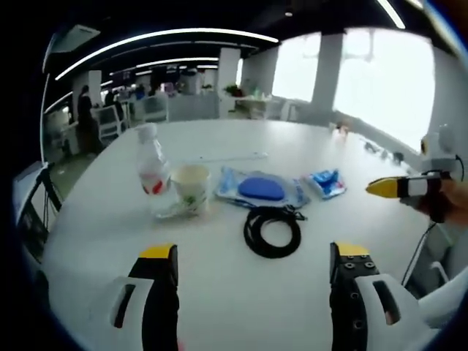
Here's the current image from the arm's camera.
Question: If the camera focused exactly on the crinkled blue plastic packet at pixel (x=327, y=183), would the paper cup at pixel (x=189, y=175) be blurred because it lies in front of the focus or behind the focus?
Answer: in front of the focus

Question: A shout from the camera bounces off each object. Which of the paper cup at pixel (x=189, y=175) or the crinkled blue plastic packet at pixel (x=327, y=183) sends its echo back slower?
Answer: the crinkled blue plastic packet

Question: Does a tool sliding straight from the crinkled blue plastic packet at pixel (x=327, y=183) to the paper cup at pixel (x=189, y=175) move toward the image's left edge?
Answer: yes

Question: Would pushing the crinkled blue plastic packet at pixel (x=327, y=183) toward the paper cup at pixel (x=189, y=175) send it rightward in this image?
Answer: no

